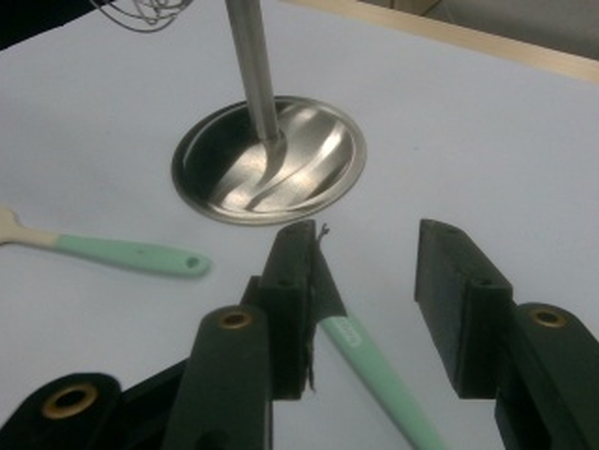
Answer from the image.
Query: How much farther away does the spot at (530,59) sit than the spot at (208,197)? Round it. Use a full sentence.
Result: Taking the spot at (208,197) as the reference, the spot at (530,59) is farther away by 0.13 m.
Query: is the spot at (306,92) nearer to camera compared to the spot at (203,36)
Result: yes
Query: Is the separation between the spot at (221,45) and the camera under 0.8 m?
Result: yes
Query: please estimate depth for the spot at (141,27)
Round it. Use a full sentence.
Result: Looking through the camera, the spot at (141,27) is about 0.47 m away.
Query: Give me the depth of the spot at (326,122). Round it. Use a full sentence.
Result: The camera sees the spot at (326,122) at a depth of 0.32 m.
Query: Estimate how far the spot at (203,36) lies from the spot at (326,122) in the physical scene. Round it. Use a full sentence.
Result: The straight-line distance between the spot at (326,122) and the spot at (203,36) is 0.21 m.
